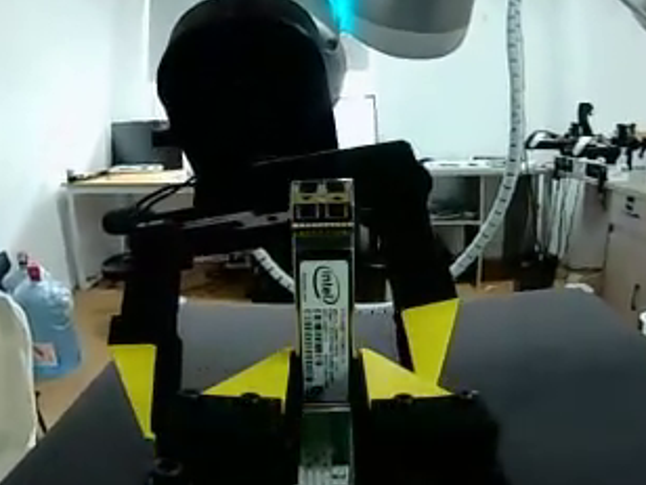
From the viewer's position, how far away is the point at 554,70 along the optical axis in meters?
2.62

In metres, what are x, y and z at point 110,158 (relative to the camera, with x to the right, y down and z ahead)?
(-1.618, -0.599, 3.029)

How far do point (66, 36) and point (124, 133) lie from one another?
0.90 m

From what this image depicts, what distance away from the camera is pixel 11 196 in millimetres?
2011

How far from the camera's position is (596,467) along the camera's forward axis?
0.938 ft

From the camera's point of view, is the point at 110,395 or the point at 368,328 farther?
the point at 368,328

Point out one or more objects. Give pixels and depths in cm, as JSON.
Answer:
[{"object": "optical module", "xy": [324, 282], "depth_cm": 9.9}]

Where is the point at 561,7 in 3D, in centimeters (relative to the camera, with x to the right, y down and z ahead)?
(171.4, -161.7, 248.0)

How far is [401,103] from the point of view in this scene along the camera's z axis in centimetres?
282.2

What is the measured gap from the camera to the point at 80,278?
8.739ft

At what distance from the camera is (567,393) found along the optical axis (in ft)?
1.30

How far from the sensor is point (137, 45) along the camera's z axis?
2.86 metres

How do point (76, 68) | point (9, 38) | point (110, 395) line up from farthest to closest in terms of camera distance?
point (76, 68)
point (9, 38)
point (110, 395)

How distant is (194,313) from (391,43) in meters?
0.49

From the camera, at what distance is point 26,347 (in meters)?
0.86

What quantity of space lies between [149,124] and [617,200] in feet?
9.91

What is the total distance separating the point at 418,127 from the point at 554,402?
265.8 cm

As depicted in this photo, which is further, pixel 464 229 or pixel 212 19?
pixel 464 229
